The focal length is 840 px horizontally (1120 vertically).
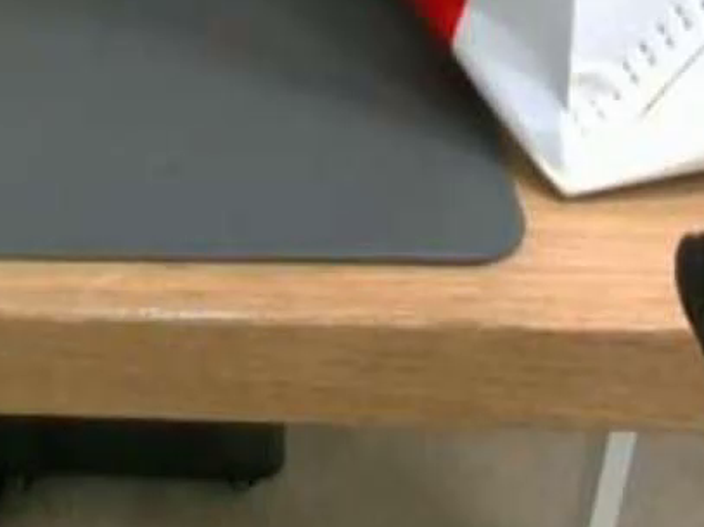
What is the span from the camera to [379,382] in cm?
22.0

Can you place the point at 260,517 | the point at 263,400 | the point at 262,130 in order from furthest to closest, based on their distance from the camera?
the point at 260,517
the point at 262,130
the point at 263,400

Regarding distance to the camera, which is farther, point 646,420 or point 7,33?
point 7,33

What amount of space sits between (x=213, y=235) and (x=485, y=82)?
3.31 inches

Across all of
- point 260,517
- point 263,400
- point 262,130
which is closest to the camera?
point 263,400

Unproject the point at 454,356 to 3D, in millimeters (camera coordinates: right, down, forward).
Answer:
(25, 18, 217)

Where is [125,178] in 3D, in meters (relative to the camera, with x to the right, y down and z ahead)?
(-0.069, -0.019, 0.247)

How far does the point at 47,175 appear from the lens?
24.7cm

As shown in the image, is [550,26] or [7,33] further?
[7,33]

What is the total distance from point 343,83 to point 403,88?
0.021m

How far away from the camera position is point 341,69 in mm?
304

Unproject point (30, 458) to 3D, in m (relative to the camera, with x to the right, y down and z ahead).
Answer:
(-0.474, 0.217, 1.187)

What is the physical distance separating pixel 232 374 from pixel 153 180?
5.8cm

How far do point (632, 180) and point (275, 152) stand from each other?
10.4 centimetres

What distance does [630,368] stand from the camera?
22.0 cm

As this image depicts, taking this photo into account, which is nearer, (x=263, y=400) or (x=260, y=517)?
(x=263, y=400)

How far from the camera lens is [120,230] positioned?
0.229 metres

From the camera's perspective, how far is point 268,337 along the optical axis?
0.696ft

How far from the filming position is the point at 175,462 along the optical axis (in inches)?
47.67

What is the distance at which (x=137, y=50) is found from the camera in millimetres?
312

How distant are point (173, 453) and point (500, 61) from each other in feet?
3.432

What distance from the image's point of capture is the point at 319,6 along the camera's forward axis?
0.347 m

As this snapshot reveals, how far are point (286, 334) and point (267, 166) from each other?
5.6cm
